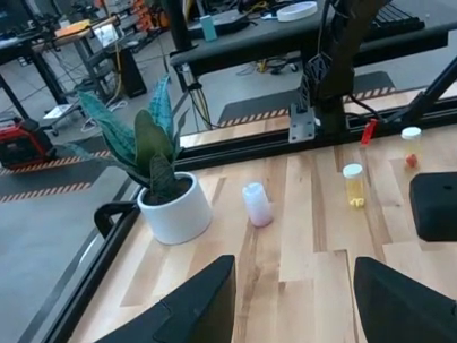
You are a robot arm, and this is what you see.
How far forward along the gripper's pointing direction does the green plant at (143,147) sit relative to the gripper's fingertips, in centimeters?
It's 37.1 centimeters.

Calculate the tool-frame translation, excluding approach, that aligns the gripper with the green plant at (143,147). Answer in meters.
Go 0.166 meters to the left and 0.033 meters down.

